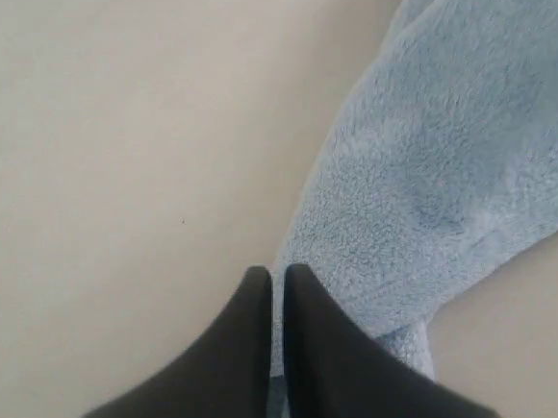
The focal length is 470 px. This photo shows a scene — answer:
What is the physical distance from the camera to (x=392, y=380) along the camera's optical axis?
67mm

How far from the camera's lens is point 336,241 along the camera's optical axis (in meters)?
0.241

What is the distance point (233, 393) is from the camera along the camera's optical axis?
0.063 meters

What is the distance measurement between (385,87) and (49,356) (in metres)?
0.248

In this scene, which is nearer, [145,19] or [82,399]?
[82,399]

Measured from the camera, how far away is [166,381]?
6.7 centimetres

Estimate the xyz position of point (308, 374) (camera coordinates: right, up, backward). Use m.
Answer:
(0.004, -0.025, -0.071)

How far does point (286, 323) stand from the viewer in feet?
0.350

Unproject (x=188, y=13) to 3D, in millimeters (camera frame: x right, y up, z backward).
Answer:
(-65, 140, -337)

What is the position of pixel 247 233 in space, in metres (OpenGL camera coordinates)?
(-0.019, -0.015, -0.292)

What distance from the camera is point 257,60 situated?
32.1cm

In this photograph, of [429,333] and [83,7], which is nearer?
[429,333]

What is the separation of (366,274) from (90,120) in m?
0.215

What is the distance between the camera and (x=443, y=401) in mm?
61

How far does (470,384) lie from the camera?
0.838 feet

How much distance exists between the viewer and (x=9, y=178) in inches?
12.64

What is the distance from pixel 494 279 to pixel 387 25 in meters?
0.172

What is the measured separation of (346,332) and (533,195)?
8.09 inches

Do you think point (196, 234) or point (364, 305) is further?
point (196, 234)

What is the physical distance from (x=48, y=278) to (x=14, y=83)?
0.147m

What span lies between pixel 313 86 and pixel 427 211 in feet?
0.393
